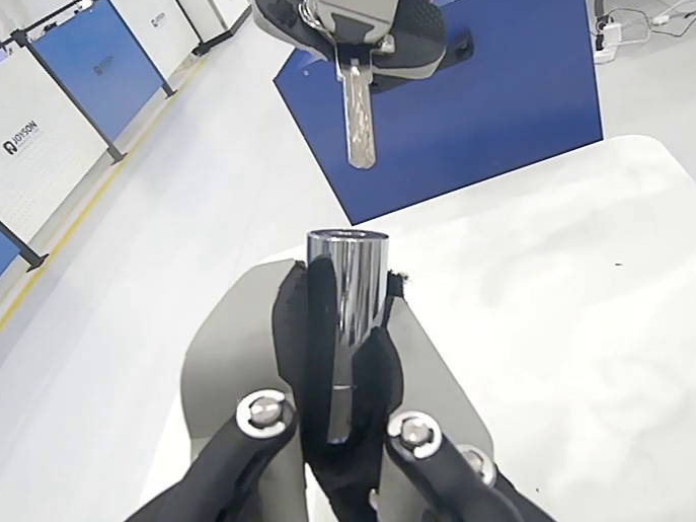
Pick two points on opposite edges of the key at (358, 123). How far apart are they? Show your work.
True size ≈ 3.4 cm
Edges: (352, 48), (363, 168)
Apparent size = sqrt((363 - 352)^2 + (168 - 48)^2) = 121 px
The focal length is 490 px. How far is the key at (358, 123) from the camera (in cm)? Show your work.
Depth = focal length * true size / apparent size = 490 * 3.4 / 121 = 13.8 cm
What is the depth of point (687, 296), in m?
0.423
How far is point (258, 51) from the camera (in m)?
4.749
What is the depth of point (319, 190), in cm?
220.1
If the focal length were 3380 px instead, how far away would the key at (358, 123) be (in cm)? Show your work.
Depth = focal length * true size / apparent size = 3380 * 3.4 / 121 = 95.0 cm
